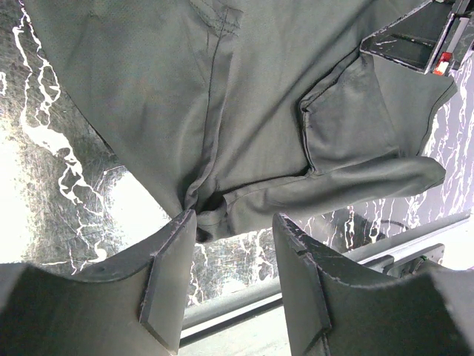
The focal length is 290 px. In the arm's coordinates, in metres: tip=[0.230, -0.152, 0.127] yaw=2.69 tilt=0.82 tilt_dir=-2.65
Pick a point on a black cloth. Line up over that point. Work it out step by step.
Black cloth: at (246, 109)
Where the gripper would land: (162, 175)
Offset right in the image ≈ 0.083 m
Offset up in the image ≈ 0.056 m
Image right, in the arm's axes = (cos(yaw), sin(yaw)) = (cos(2.69), sin(2.69)) = (-0.900, 0.436)
Image up, in the arm's axes = (-sin(yaw), cos(yaw)) = (-0.436, -0.900)
Move = offset right * image right + offset up * image up = 0.083 * (-0.900, 0.436) + 0.056 * (-0.436, -0.900) = (-0.099, -0.014) m
New position = tip + move = (0.230, -0.152) + (-0.099, -0.014) = (0.131, -0.166) m
Distance to move = sqrt((-0.099)^2 + (-0.014)^2) = 0.100 m
Already lined up (within 0.02 m)? 0.100 >= 0.02, so no
